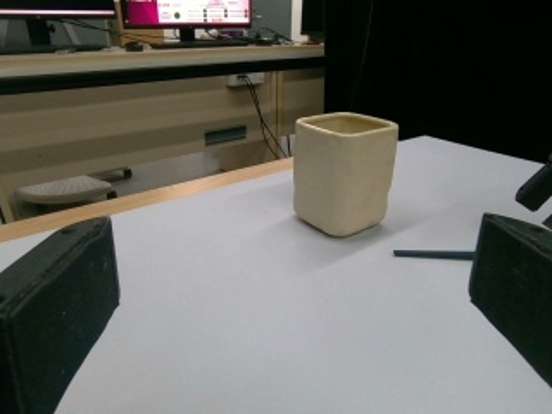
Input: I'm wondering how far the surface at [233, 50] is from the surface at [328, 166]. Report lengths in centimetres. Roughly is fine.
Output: 132 cm
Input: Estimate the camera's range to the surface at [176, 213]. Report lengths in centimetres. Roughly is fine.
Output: Around 43 cm.
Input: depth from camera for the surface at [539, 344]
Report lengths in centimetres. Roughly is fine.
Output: 7 cm from the camera.
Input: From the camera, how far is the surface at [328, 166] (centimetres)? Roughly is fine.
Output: It's roughly 35 cm from the lens.
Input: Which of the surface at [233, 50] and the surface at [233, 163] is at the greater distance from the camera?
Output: That's the surface at [233, 163].
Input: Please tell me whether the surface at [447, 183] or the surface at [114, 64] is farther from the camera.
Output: The surface at [114, 64] is the more distant one.
